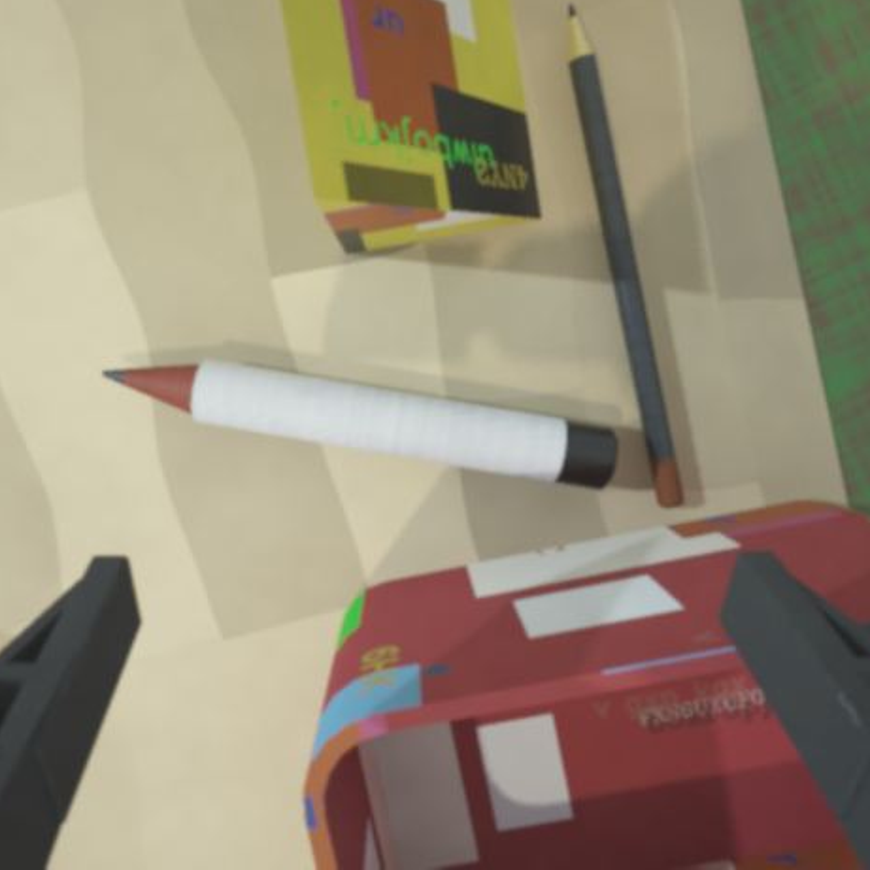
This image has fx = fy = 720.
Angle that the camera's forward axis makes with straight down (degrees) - 7 deg
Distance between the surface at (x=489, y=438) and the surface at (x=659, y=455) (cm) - 4.9 centimetres
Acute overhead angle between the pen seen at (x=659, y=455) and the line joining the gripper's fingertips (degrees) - 77 deg
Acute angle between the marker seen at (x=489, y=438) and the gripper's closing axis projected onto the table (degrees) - 10 deg
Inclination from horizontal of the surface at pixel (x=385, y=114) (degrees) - 53 deg
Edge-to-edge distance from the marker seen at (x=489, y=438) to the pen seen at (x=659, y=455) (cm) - 1.0 centimetres
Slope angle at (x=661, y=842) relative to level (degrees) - 0 deg
